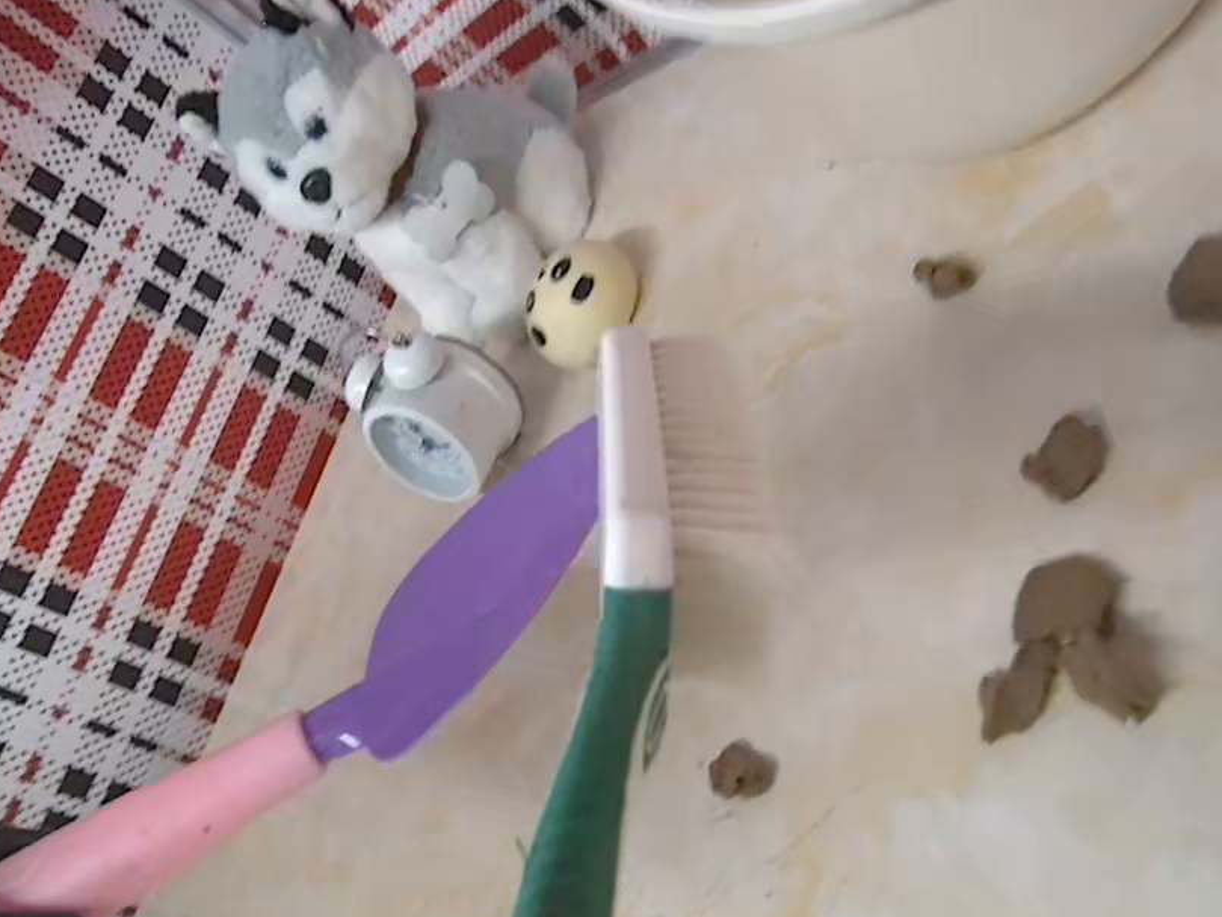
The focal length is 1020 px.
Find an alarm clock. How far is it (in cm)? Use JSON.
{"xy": [435, 404], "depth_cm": 54.3}
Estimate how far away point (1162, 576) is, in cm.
28.5
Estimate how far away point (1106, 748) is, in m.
0.276
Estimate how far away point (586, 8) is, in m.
0.739
